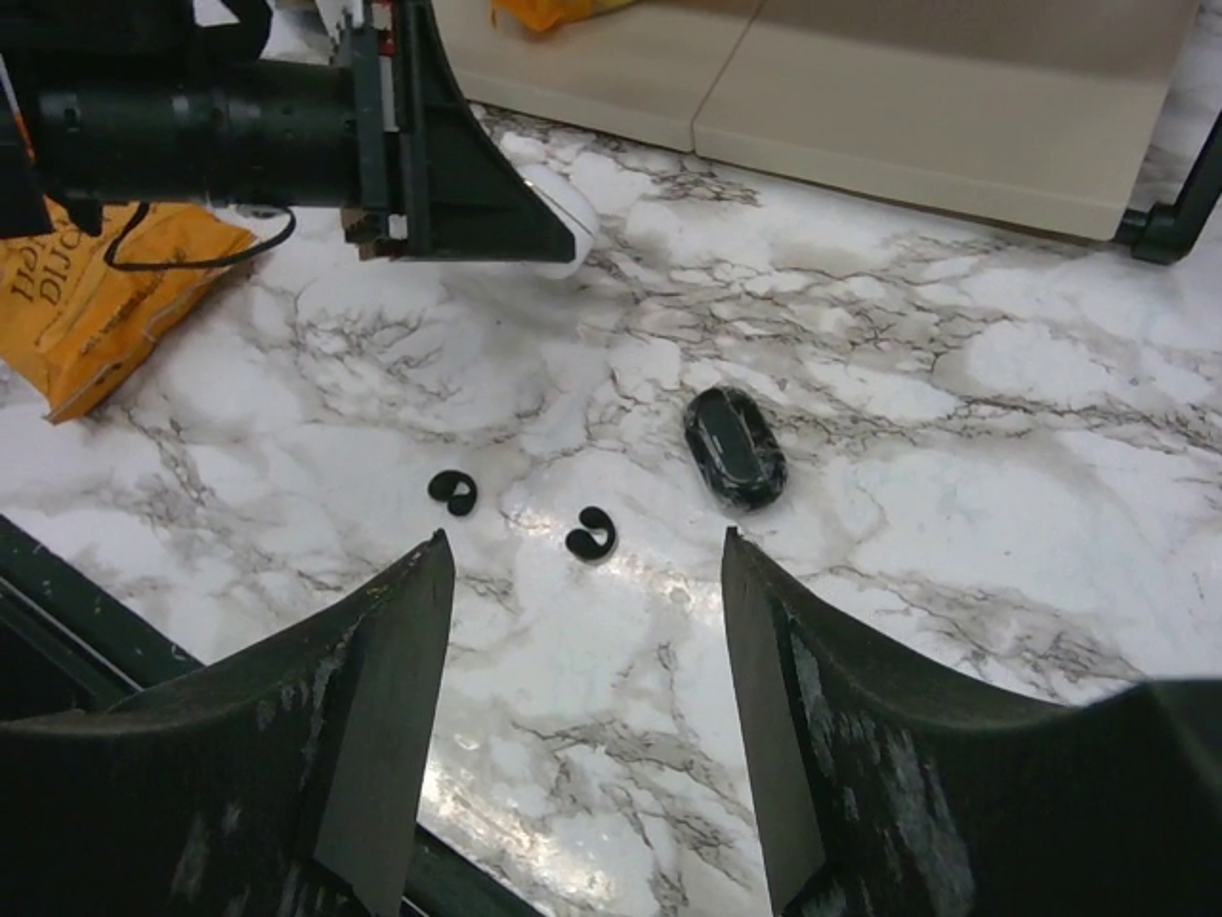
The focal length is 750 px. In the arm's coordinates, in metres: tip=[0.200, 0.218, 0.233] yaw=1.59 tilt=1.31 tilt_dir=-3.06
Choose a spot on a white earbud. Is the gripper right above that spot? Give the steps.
White earbud: pixel (569, 205)
Going straight down, the gripper lands at: (710, 699)
Error right in the image ~ -0.051 m
Error up in the image ~ 0.240 m
Image right, in the arm's axes = (cos(yaw), sin(yaw)) = (cos(1.59), sin(1.59)) = (-0.019, 1.000)
Image up, in the arm's axes = (-sin(yaw), cos(yaw)) = (-1.000, -0.019)
Move = error right * image right + error up * image up = -0.051 * (-0.019, 1.000) + 0.240 * (-1.000, -0.019) = (-0.239, -0.056) m
New position = tip + move = (0.200, 0.218) + (-0.239, -0.056) = (-0.039, 0.162) m
Length of the move = sqrt((-0.239)**2 + (-0.056)**2) = 0.245 m
Lined up (within 0.02 m)? 0.245 >= 0.02, so no
